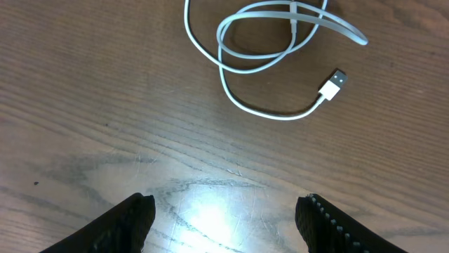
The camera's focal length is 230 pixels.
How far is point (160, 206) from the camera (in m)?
0.227
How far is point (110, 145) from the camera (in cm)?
21.9
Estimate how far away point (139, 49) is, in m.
0.208
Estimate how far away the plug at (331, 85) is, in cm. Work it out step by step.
Real size: about 2.7 cm
Opposite edges: (323, 96), (343, 73)
Apparent size = sqrt((343 - 323)^2 + (96 - 73)^2) = 30 px
Distance = focal length * real size / apparent size = 230 * 2.7 / 30 = 20.7 cm
